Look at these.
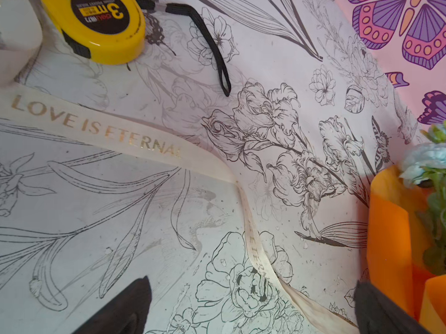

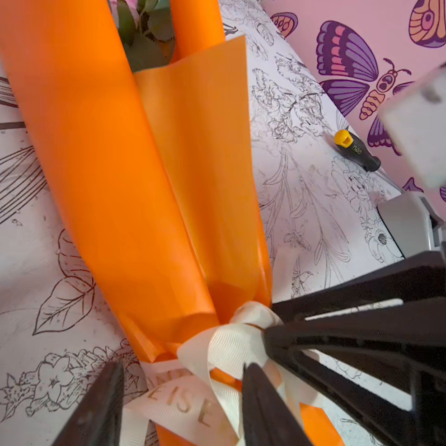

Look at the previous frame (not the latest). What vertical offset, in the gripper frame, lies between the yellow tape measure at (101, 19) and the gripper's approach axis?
Up by 0.112 m

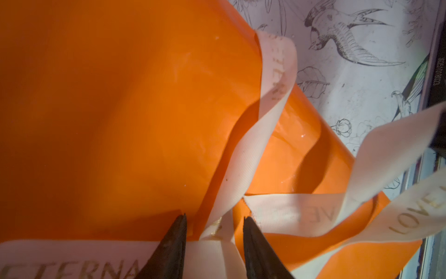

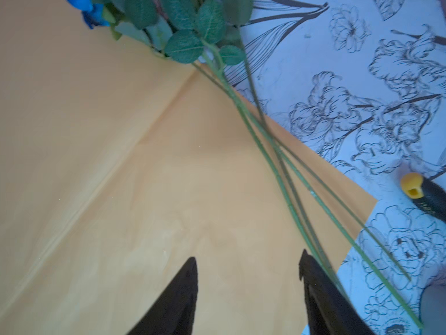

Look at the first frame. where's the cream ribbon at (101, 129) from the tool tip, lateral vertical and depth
Left by 0.114 m / up by 0.043 m / forward by 0.100 m

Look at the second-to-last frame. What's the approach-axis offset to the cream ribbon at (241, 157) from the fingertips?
Approximately 0.016 m

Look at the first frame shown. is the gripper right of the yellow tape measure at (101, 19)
Yes

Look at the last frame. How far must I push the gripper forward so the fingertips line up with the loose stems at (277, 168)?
Approximately 0.144 m

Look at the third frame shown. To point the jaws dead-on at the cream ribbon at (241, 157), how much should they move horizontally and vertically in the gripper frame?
Right by 0.017 m / up by 0.036 m

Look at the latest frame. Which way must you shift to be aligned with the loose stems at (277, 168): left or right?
Right

